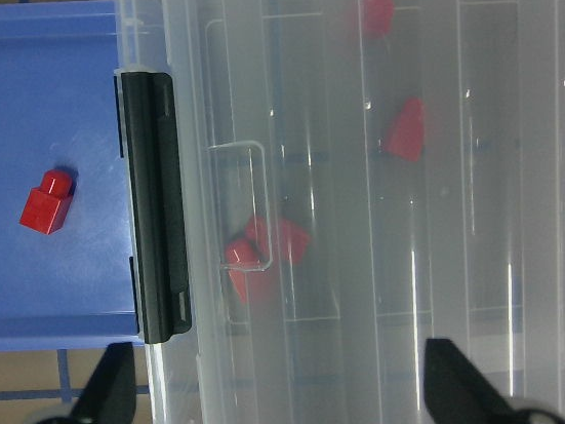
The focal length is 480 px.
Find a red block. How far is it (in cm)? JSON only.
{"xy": [48, 200], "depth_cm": 44.7}
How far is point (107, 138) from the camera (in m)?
0.47
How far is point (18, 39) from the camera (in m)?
0.46
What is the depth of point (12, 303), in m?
0.49
